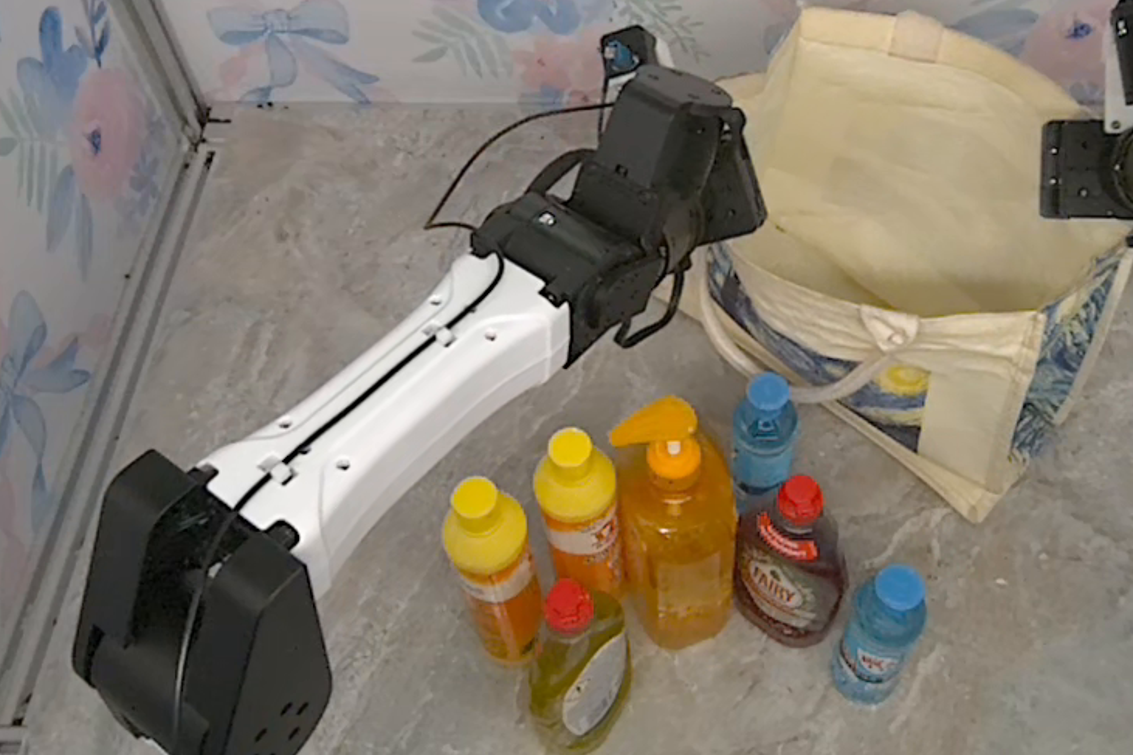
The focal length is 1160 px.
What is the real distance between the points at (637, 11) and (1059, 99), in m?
0.467
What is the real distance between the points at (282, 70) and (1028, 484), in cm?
85.4
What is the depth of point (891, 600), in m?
0.738
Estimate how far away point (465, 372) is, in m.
0.531
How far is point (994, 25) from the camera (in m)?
1.180
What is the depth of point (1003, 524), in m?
0.945
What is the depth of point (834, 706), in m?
0.858
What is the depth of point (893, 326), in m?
0.748
